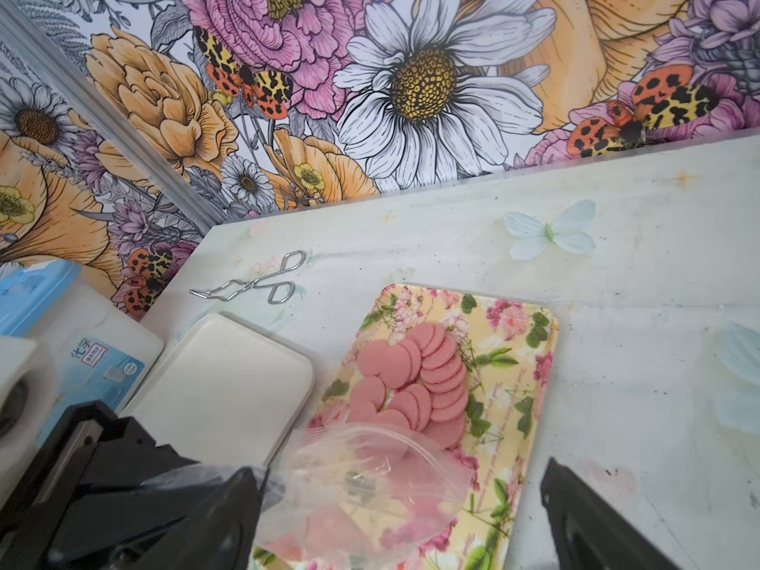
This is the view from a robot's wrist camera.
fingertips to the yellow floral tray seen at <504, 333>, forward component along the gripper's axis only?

21.8 centimetres

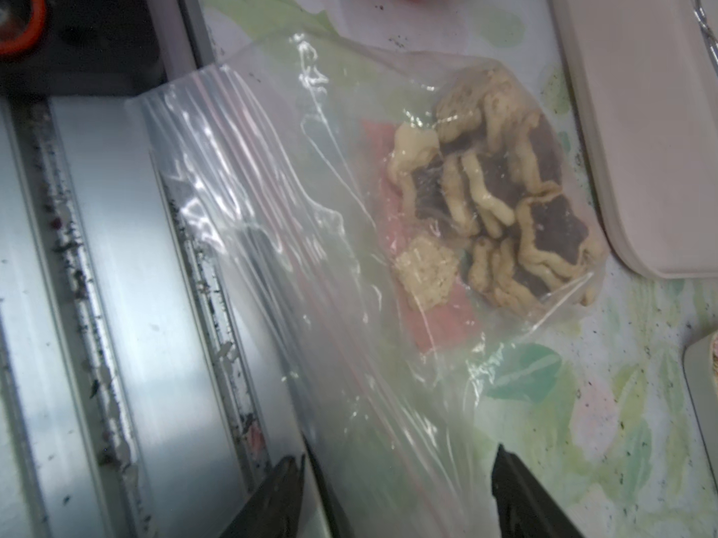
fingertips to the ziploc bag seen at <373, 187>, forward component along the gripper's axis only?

7.5 centimetres

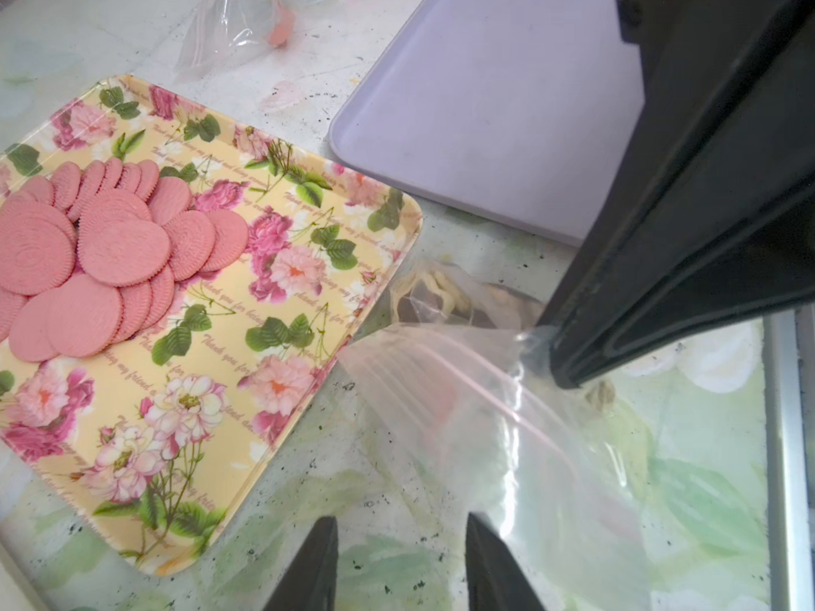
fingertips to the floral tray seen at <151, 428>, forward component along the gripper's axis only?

8.9 centimetres

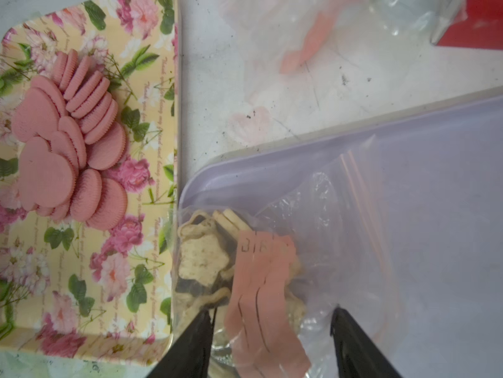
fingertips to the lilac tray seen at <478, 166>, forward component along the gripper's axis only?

6.7 centimetres

